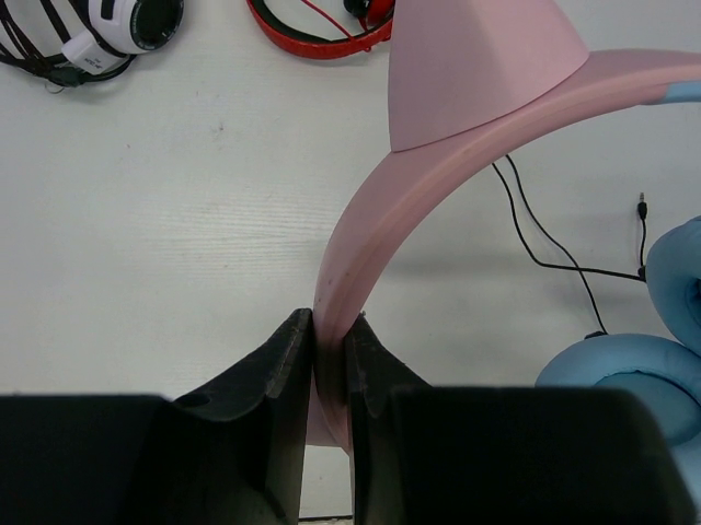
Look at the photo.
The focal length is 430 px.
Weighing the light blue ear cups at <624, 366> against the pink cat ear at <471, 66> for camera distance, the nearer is the pink cat ear.
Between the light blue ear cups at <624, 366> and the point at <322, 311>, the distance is 0.14 meters.
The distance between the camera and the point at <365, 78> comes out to 0.47 meters.
